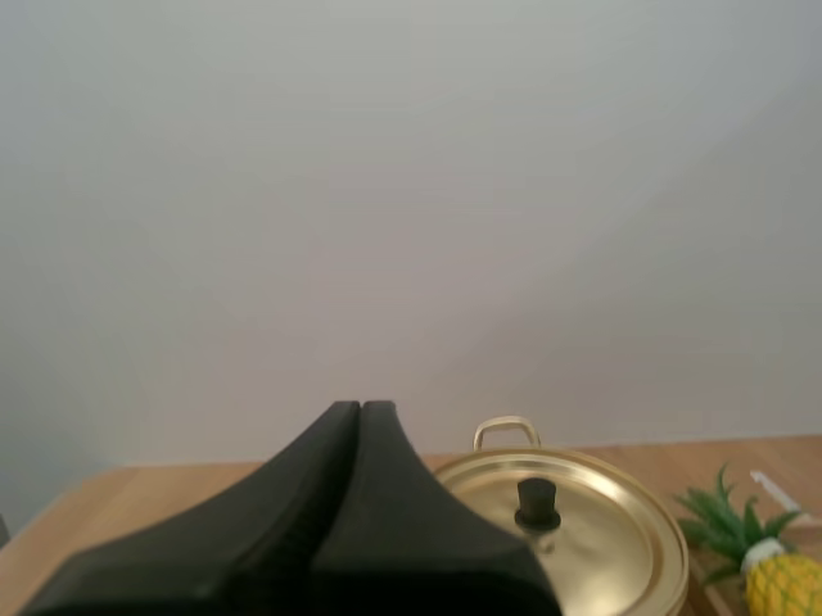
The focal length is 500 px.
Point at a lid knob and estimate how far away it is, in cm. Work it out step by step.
Location: (537, 516)
Endpoints: (538, 478), (538, 531)
Span in the image = 531 - 478 = 53 px
True span ≈ 3.1 cm
Distance = focal length · true span / span in the image = 500 · 3.1 / 53 = 29.2 cm
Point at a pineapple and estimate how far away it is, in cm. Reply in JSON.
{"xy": [784, 580], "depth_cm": 27.5}
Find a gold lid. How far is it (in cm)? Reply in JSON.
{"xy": [614, 557], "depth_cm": 28.8}
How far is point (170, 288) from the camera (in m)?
0.474
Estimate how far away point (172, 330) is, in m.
0.487
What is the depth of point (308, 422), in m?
0.516
